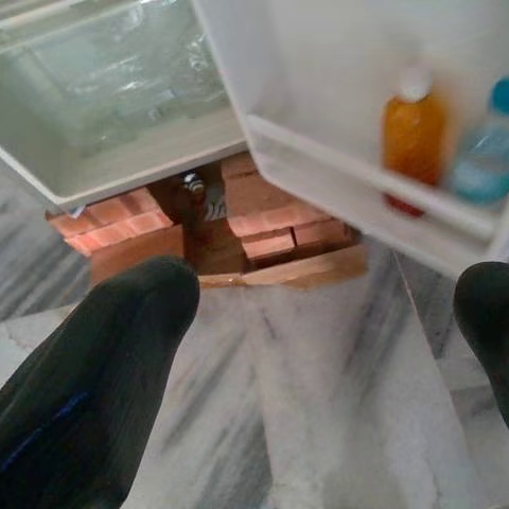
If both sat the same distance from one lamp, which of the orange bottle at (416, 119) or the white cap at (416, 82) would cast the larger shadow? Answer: the orange bottle
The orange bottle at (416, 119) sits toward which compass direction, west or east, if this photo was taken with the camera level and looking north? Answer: east
